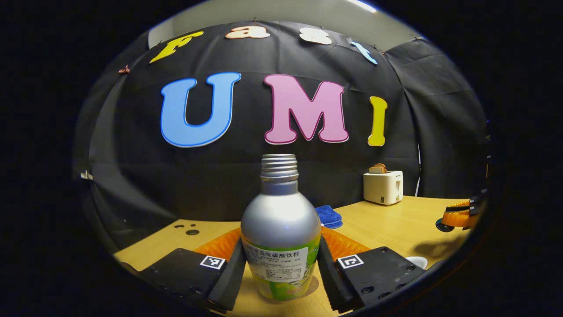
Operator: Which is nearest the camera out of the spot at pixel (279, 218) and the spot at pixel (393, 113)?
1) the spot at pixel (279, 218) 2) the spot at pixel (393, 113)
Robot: 1
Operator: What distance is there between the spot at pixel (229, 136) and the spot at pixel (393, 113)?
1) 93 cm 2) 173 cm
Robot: 1
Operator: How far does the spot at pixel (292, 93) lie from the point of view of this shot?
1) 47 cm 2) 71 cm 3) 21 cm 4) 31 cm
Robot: 1
